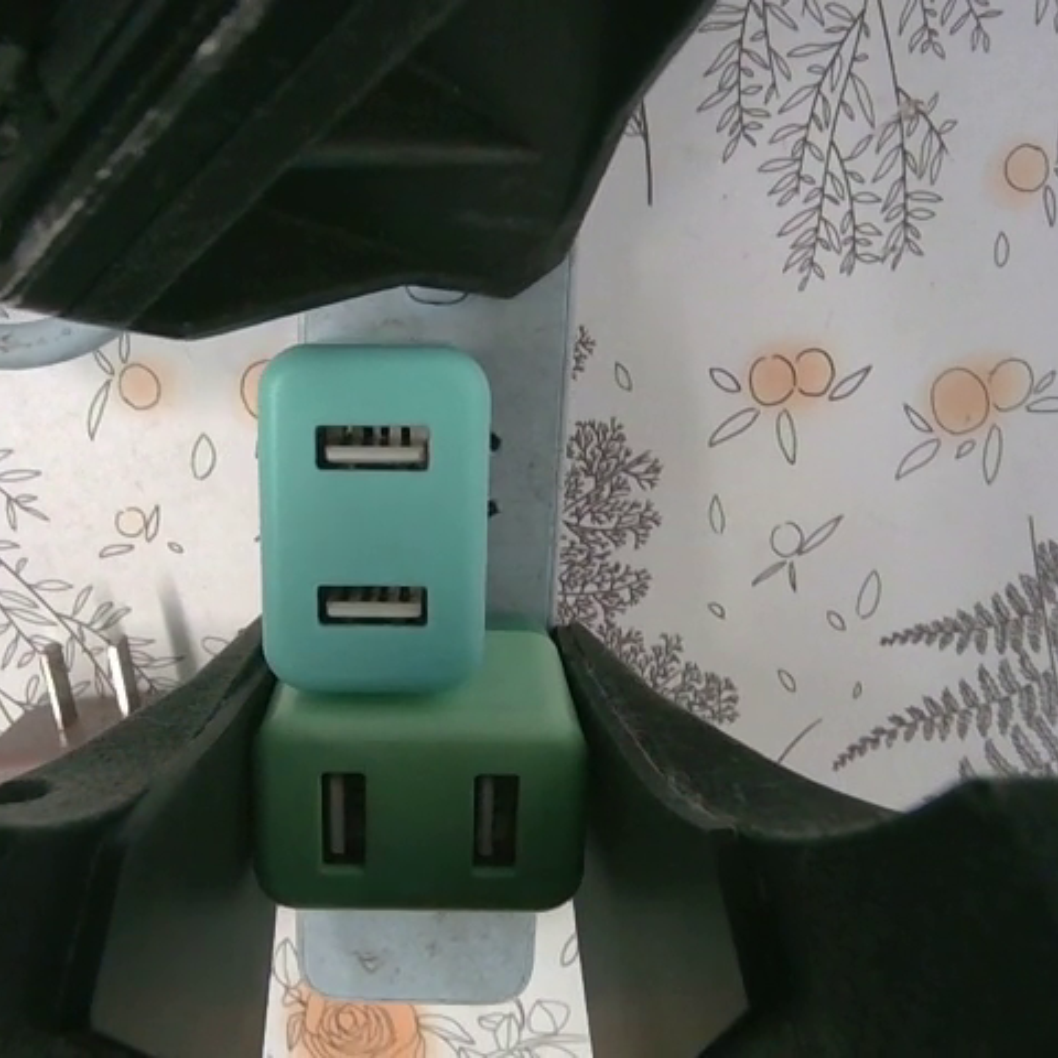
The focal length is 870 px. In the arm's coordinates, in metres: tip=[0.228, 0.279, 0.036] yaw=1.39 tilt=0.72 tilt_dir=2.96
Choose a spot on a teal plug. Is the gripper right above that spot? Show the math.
Teal plug: pixel (375, 519)
Spot straight below the gripper: (428, 636)
Offset right in the image ≈ -0.005 m
Offset up in the image ≈ 0.028 m
Image right, in the arm's axes = (cos(yaw), sin(yaw)) = (cos(1.39), sin(1.39)) = (0.180, 0.984)
Image up, in the arm's axes = (-sin(yaw), cos(yaw)) = (-0.984, 0.180)
Move = offset right × image right + offset up × image up = -0.005 × (0.180, 0.984) + 0.028 × (-0.984, 0.180) = (-0.028, 0.000) m
Goal = tip + move = (0.228, 0.279) + (-0.028, 0.000) = (0.200, 0.279) m
Length of the move = √((-0.028)² + 0.000²) = 0.028 m
Lined up (within 0.02 m)? 0.028 ≥ 0.02, so no
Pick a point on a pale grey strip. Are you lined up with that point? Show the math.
Pale grey strip: pixel (536, 552)
Spot straight below the gripper: (428, 636)
Offset right in the image ≈ 0.018 m
Offset up in the image ≈ 0.016 m
Image right, in the arm's axes = (cos(yaw), sin(yaw)) = (cos(1.39), sin(1.39)) = (0.180, 0.984)
Image up, in the arm's axes = (-sin(yaw), cos(yaw)) = (-0.984, 0.180)
Move = offset right × image right + offset up × image up = 0.018 × (0.180, 0.984) + 0.016 × (-0.984, 0.180) = (-0.013, 0.021) m
Goal = tip + move = (0.228, 0.279) + (-0.013, 0.021) = (0.215, 0.300) m
Length of the move = √((-0.013)² + 0.021²) = 0.025 m
Lined up (within 0.02 m)? 0.025 ≥ 0.02, so no
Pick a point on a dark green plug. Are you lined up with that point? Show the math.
Dark green plug: pixel (417, 799)
Spot straight below the gripper: (428, 636)
Offset right in the image ≈ 0.000 m
Offset up in the image ≈ -0.005 m
Image right, in the arm's axes = (cos(yaw), sin(yaw)) = (cos(1.39), sin(1.39)) = (0.180, 0.984)
Image up, in the arm's axes = (-sin(yaw), cos(yaw)) = (-0.984, 0.180)
Move = offset right × image right + offset up × image up = 0.000 × (0.180, 0.984) + (-0.005) × (-0.984, 0.180) = (0.005, -0.001) m
Goal = tip + move = (0.228, 0.279) + (0.005, -0.001) = (0.233, 0.278) m
Length of the move = √(0.005² + (-0.001)²) = 0.005 m
Lined up (within 0.02 m)? 0.005 < 0.02, so yes
